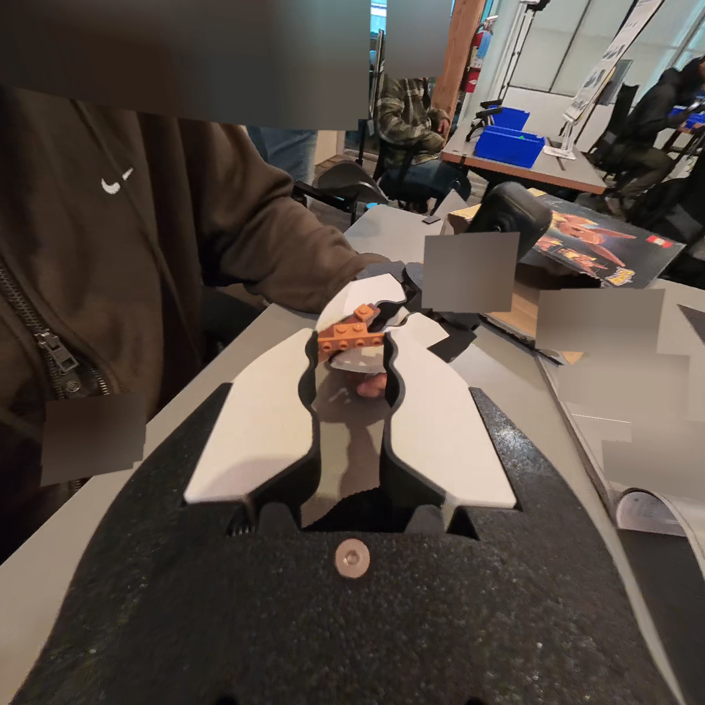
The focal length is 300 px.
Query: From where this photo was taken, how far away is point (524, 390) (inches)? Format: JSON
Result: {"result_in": 12.8}
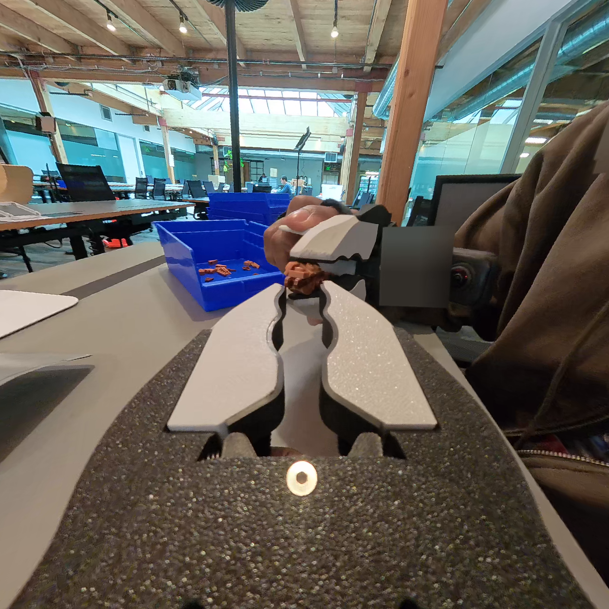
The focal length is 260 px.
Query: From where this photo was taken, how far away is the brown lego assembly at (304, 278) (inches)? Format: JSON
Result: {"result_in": 5.4}
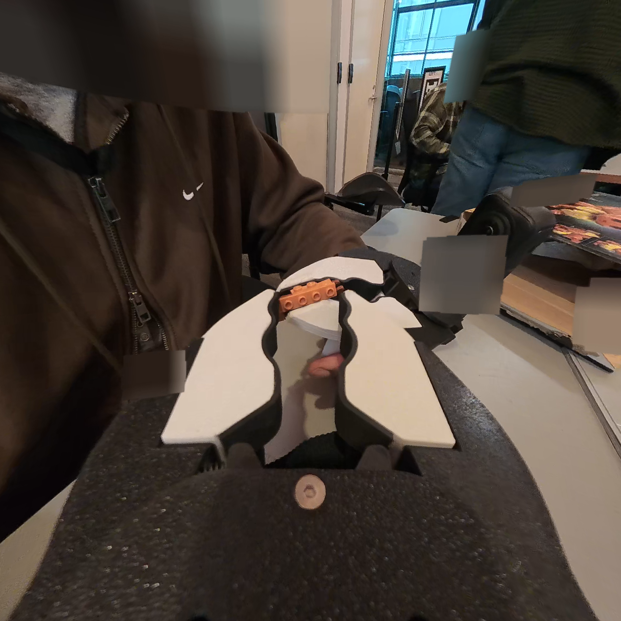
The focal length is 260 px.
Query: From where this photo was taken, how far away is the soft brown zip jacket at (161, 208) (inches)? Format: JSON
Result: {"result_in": 9.7}
